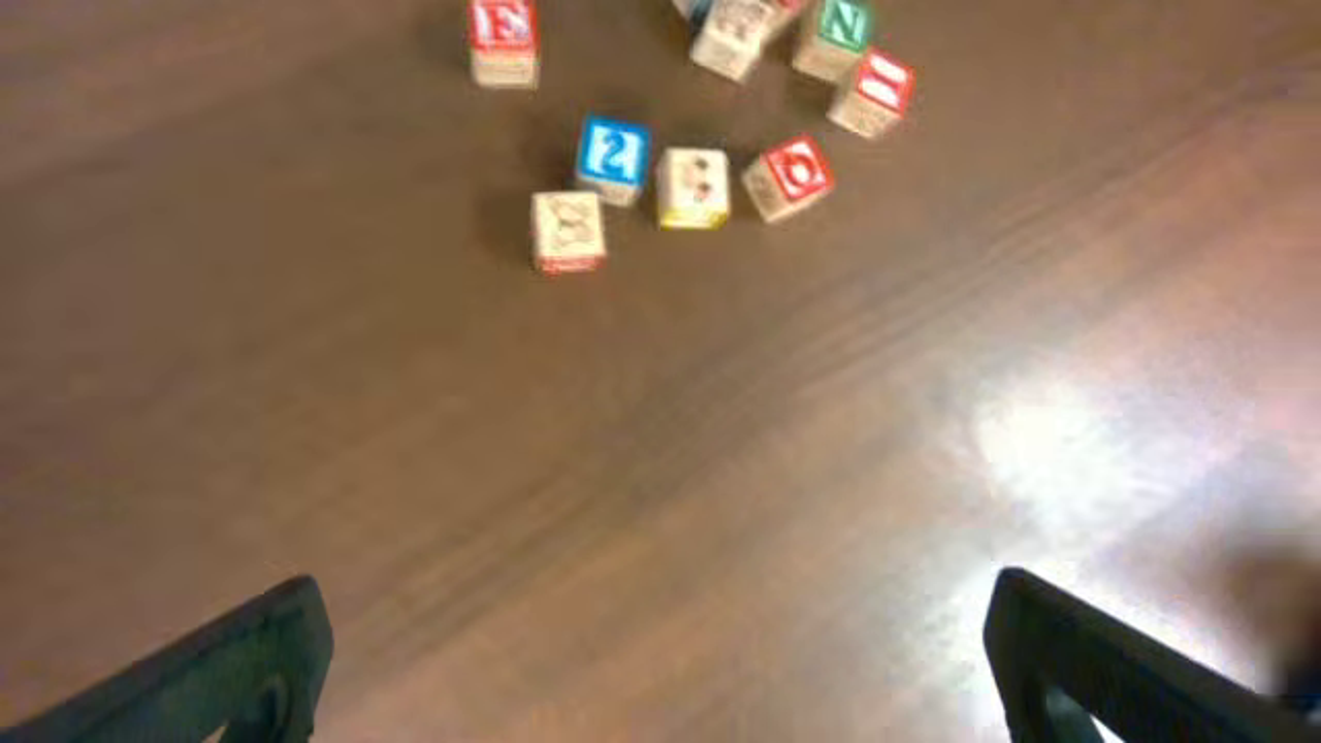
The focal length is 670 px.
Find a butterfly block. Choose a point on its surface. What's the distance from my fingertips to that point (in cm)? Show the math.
Where the fingertips would meet: pixel (656, 610), depth: about 9.5 cm
Butterfly block: pixel (787, 178), depth: about 34.2 cm
Ahead = object depth - fingertip depth = 34.2 - 9.5 = 24.7 cm
Right of the fingertips: about 6.4 cm
Down from the fingertips: about -13.3 cm
Straight-line distance = sqrt(ahead^2 + right^2 + down^2) = sqrt(24.7^2 + 6.4^2 + (-13.3)^2) = 28.8 cm
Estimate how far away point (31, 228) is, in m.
0.292
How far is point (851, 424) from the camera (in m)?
0.366
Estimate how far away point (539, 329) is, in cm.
33.5
